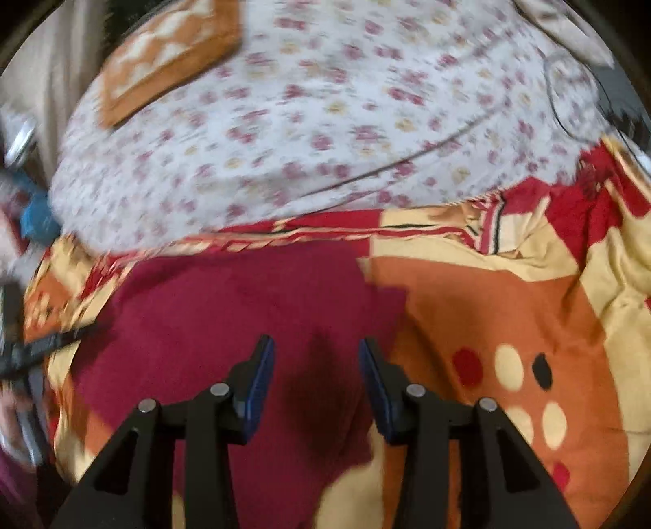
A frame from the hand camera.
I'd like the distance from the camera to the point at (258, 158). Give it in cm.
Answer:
33.0 cm
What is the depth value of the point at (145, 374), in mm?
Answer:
185 mm
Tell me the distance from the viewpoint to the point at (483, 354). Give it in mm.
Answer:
155 mm
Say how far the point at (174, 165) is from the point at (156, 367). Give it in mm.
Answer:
360 mm
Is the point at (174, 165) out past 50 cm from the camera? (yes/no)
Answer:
no
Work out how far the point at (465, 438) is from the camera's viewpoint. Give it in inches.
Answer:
2.4 in
